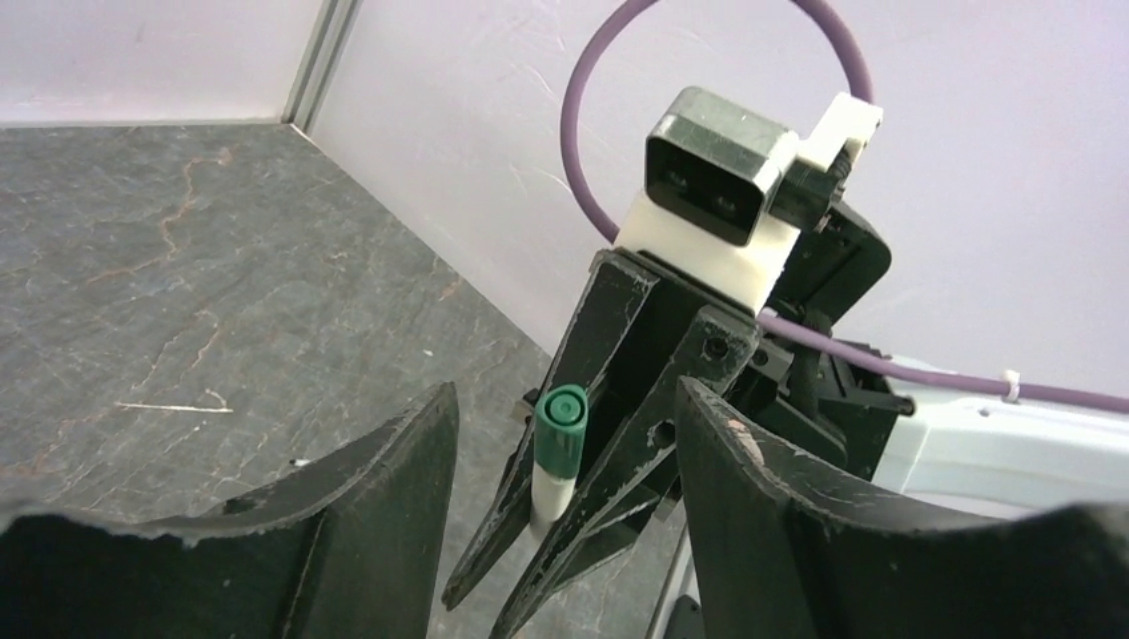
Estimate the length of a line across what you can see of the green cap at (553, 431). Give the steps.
Actual span ≈ 1.2 cm
Edges: (534, 431), (585, 431)
Span in pixels = 585 − 534 = 51 px
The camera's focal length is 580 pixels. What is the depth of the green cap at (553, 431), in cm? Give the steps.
Depth = focal length × actual span ÷ span in pixels = 580 × 1.2 ÷ 51 = 13.6 cm
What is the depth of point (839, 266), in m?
0.252
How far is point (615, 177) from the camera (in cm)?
65.2
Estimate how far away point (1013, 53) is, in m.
0.487
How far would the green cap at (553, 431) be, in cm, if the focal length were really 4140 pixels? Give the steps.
Depth = focal length × actual span ÷ span in pixels = 4140 × 1.2 ÷ 51 = 97.4 cm
